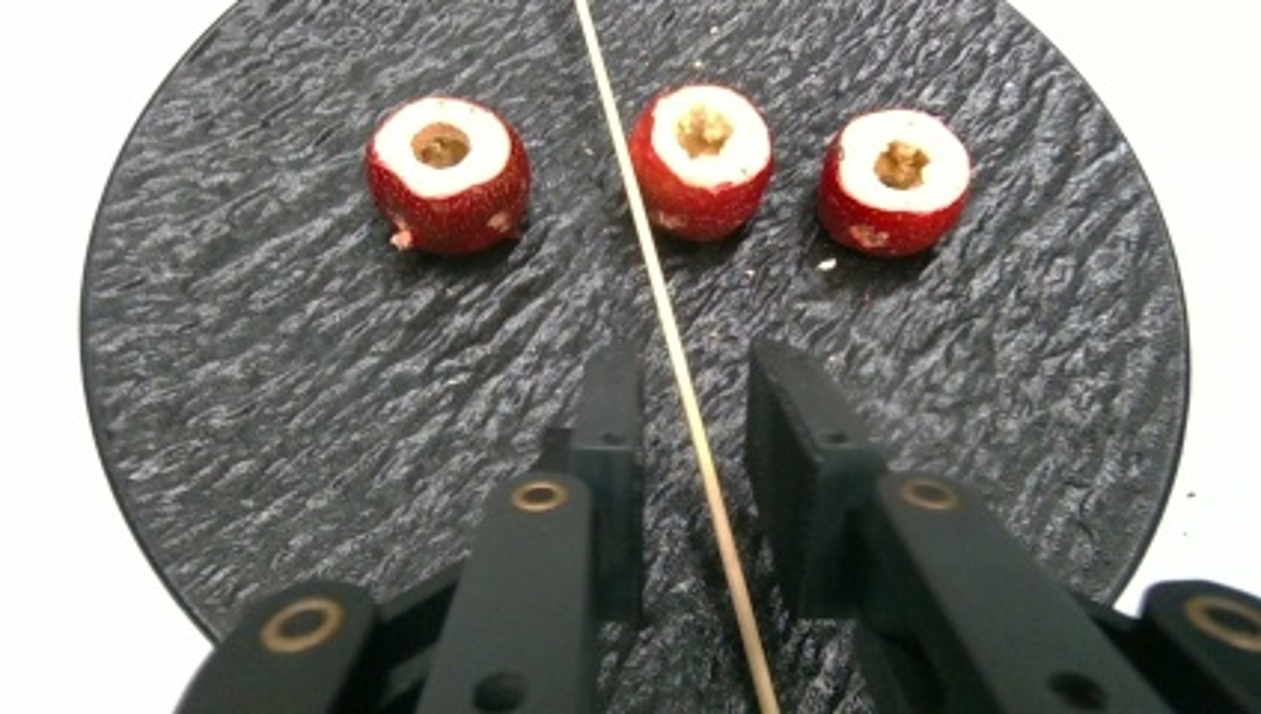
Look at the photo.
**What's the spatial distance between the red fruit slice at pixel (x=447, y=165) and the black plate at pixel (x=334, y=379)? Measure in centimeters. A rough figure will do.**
5 centimeters

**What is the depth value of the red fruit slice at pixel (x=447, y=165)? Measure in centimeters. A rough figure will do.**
12 centimeters

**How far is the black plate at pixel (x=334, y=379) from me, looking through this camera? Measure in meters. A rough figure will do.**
0.12 meters

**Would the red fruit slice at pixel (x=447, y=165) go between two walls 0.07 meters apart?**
yes

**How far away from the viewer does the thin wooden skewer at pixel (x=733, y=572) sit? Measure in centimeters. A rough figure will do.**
10 centimeters

